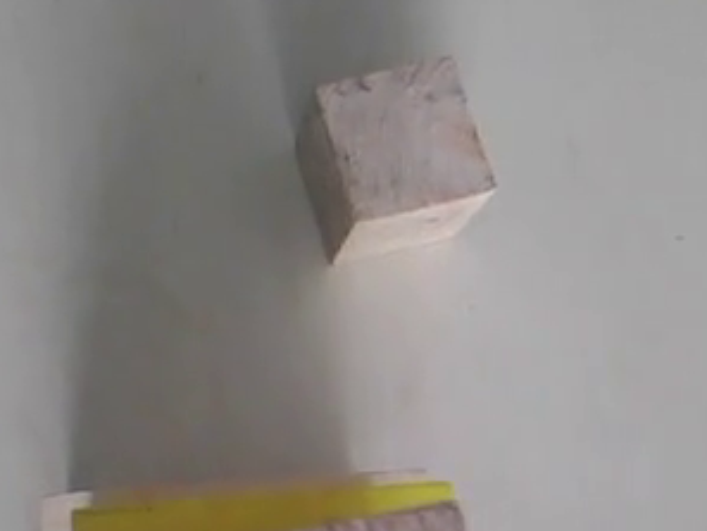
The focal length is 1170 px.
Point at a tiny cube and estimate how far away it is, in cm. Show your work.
Location: (396, 170)
Opposite edges: (306, 181), (479, 138)
Size in the image = √((479 - 306)² + (181 - 138)²) = 178 px
Actual size ≈ 5.0 cm
Distance = focal length × actual size / size in the image = 1170 × 5.0 / 178 = 32.9 cm
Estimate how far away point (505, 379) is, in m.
0.336
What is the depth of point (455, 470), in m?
0.329
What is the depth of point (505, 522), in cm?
32.7
